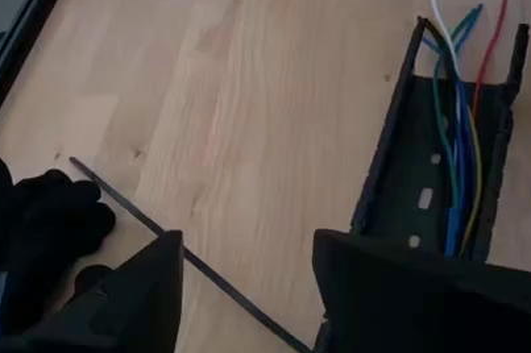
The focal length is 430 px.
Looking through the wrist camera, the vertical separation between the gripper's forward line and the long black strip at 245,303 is 9 centimeters down.
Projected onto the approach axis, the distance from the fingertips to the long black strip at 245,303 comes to 9 centimeters.
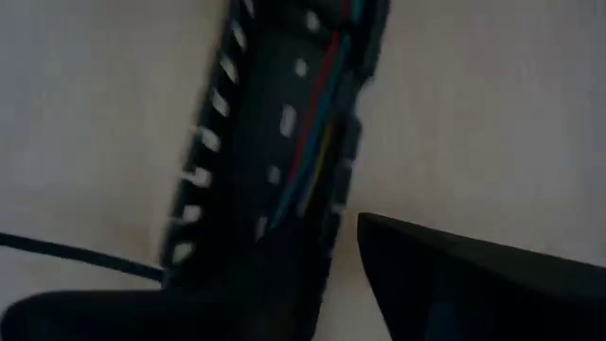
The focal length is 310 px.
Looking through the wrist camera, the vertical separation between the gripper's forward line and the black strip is 2 centimeters down.
